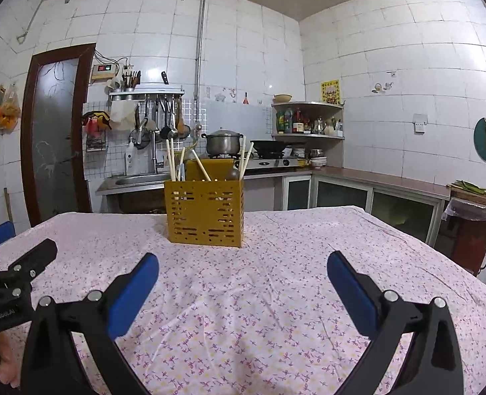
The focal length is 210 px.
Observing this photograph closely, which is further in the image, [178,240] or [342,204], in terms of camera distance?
[342,204]

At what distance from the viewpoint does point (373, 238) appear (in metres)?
0.38

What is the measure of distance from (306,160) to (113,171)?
1646 mm

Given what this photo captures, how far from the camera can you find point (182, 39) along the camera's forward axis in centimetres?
133.5

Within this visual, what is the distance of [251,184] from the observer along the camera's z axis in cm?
137.6

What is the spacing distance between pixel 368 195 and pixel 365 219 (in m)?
0.85

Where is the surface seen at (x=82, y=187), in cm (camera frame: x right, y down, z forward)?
(-122.3, -6.7, 121.2)

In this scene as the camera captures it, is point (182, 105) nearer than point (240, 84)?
Yes

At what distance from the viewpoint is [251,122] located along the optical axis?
1.87 meters

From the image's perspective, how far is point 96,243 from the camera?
0.35 m

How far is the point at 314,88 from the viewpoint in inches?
79.77

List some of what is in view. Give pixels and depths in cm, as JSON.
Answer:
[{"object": "chopsticks", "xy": [171, 160], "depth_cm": 41.3}]

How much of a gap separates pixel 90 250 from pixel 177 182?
0.24 meters

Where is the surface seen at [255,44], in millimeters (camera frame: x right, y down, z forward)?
(127, -1582, 1693)

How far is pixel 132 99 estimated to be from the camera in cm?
120.5

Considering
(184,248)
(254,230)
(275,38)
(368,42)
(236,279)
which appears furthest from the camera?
(275,38)

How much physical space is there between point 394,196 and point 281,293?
124.2cm

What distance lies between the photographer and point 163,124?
1383 millimetres
